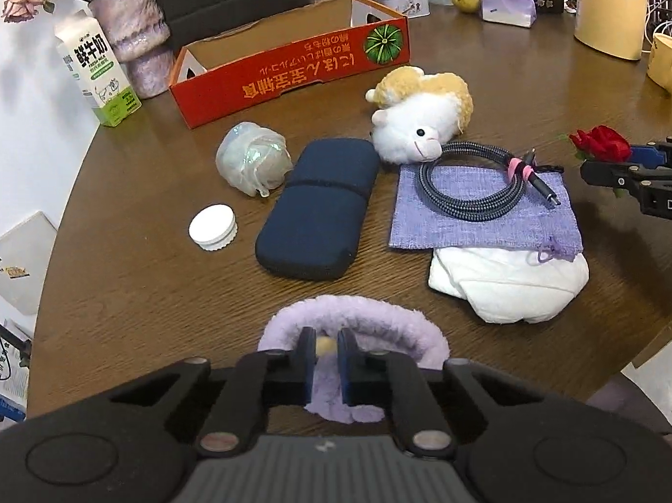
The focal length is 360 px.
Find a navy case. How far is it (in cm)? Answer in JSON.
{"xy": [319, 209], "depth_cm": 26.3}
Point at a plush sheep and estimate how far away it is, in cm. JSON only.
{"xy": [421, 127], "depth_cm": 27.9}
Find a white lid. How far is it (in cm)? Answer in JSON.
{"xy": [212, 226], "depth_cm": 29.6}
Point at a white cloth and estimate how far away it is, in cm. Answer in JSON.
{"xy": [509, 287], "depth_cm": 20.8}
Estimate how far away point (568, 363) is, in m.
0.181
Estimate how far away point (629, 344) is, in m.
0.173
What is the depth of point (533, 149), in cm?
30.5
